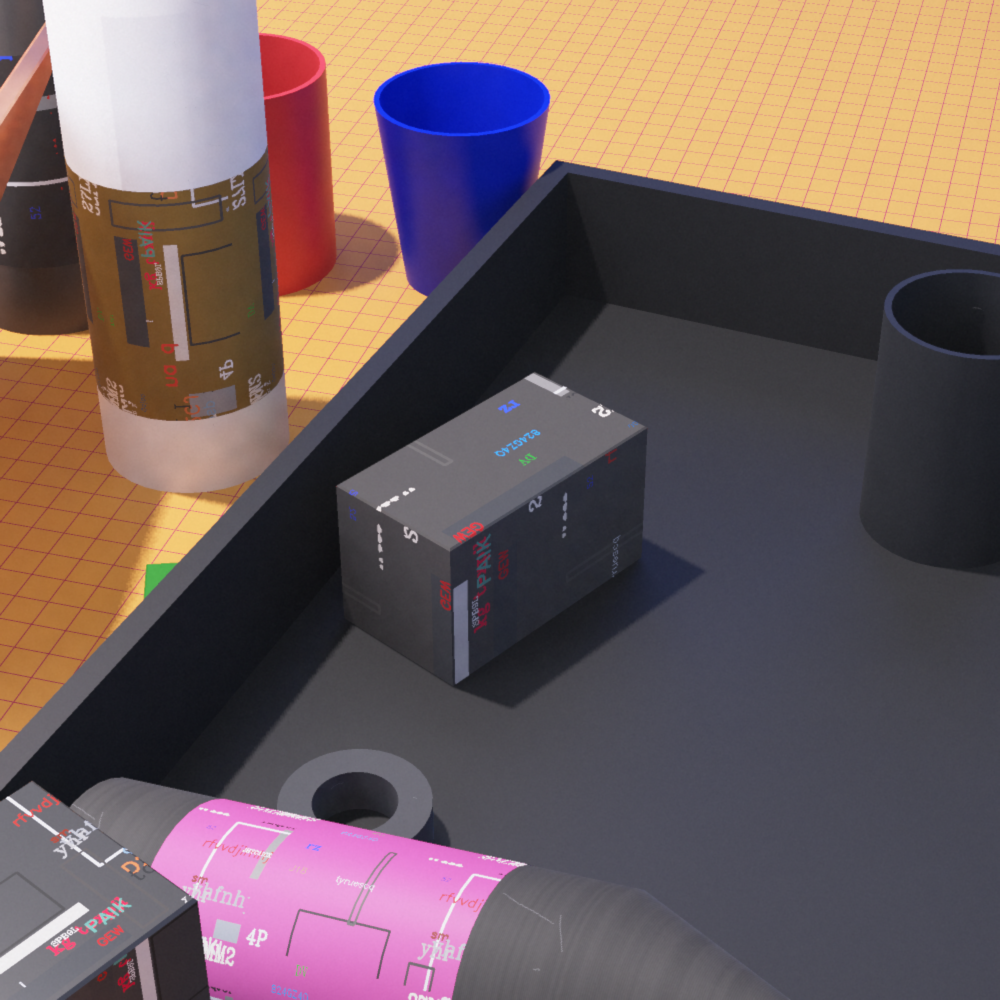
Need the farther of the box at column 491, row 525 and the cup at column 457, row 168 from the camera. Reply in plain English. The cup lies farther out.
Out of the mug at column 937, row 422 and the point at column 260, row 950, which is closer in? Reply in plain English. The point at column 260, row 950 is closer to the camera.
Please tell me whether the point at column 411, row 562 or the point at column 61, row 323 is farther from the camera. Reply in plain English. Probably the point at column 61, row 323.
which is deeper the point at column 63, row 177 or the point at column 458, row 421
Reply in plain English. the point at column 63, row 177
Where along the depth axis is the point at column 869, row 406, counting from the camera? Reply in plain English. I'd estimate 99.8 centimetres.
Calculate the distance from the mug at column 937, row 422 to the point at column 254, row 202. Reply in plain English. ~30.8 centimetres
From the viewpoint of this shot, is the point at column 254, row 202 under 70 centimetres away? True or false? False
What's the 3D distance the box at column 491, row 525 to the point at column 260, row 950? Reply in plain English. Somewhere around 24.1 centimetres.
